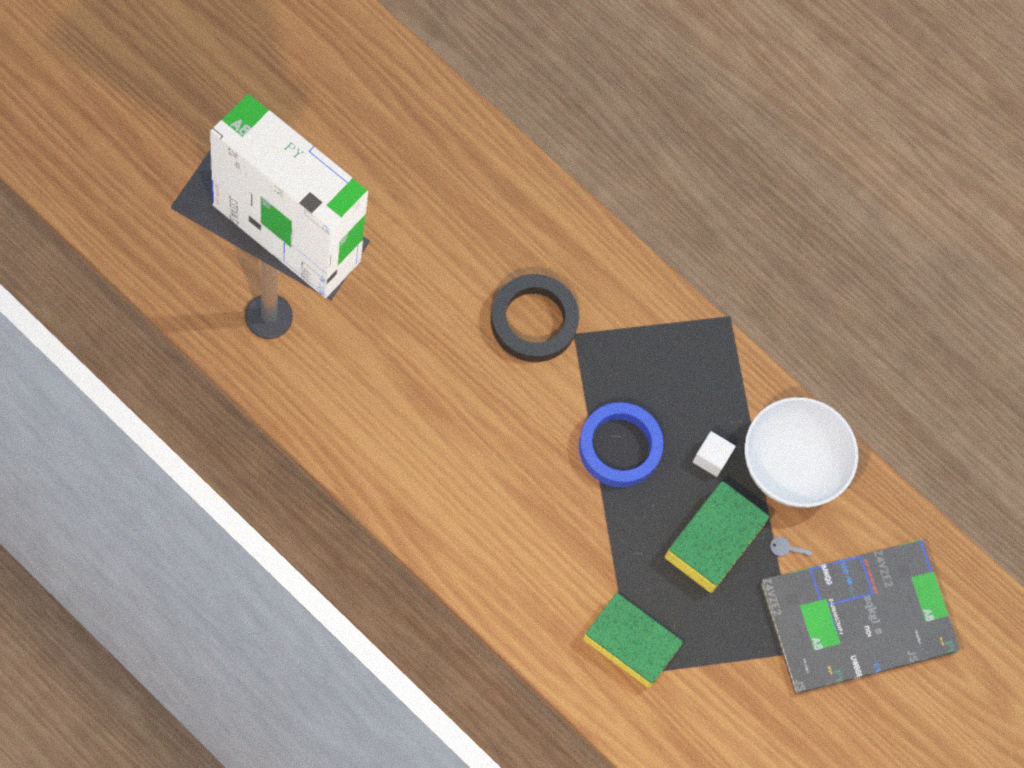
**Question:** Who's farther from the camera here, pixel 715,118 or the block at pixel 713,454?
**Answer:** pixel 715,118

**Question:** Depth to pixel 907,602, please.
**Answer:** approx. 3.17 m

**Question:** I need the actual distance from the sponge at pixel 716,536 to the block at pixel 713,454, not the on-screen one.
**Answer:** approx. 0.11 m

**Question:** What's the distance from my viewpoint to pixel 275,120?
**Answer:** approx. 2.76 m

